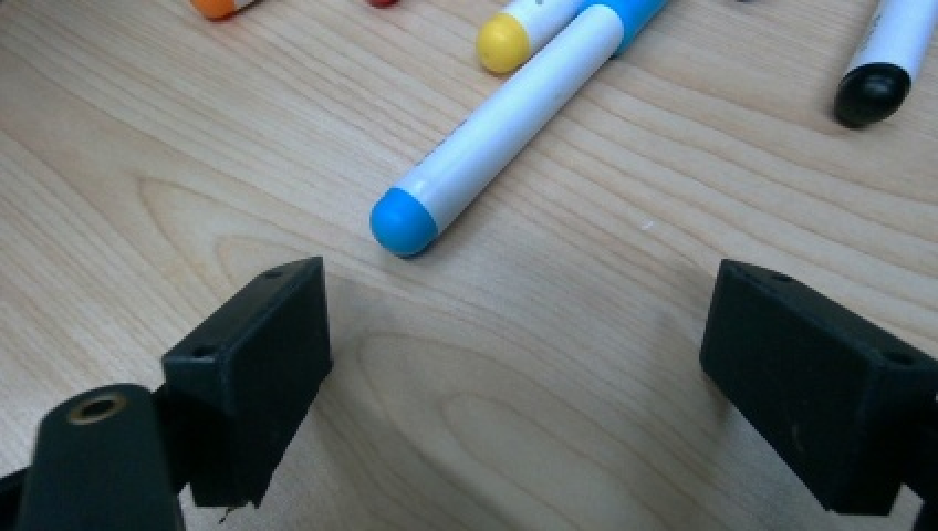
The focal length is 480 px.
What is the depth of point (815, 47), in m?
0.147
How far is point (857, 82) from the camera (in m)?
0.124
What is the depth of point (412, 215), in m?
0.104
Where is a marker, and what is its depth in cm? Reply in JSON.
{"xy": [428, 198], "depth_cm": 10.5}
